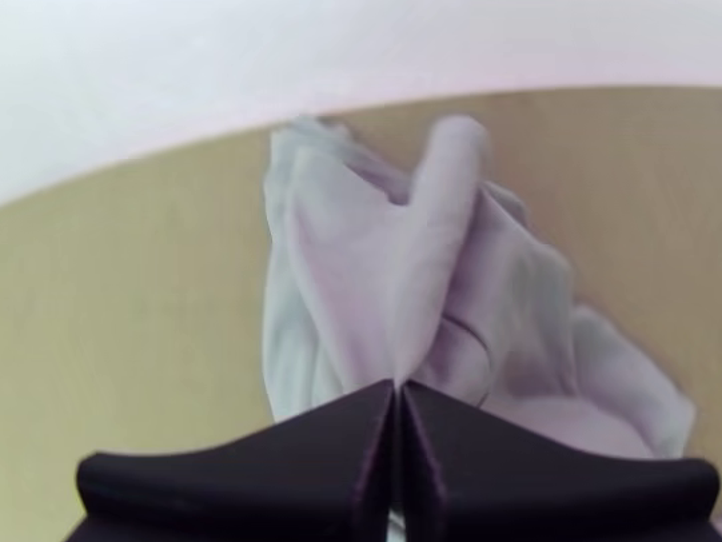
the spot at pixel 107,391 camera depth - 0.255 meters
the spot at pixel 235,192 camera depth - 0.322 meters
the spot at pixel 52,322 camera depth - 0.275 meters
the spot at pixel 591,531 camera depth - 0.037 meters
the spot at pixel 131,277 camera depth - 0.291 meters
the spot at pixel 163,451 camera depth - 0.240 meters
